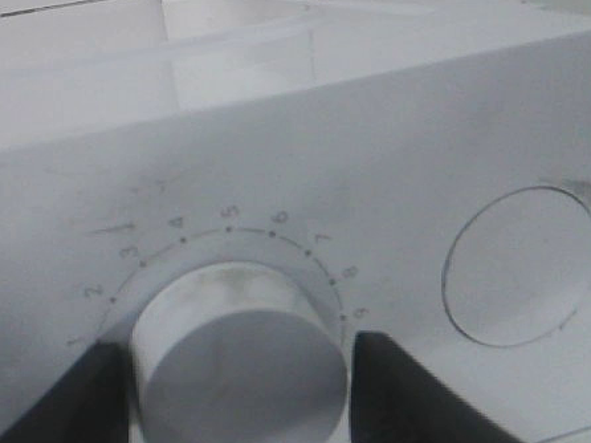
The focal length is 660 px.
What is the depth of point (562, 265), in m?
0.136
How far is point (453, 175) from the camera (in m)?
0.125
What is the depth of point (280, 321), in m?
0.107
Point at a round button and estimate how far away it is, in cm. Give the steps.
Location: (521, 265)
Edges: (457, 330), (584, 204)
Size in the image = √((584 - 457)² + (330 - 204)²) = 179 px
Real size ≈ 3.5 cm
Distance = focal length × real size / size in the image = 660 × 3.5 / 179 = 12.9 cm
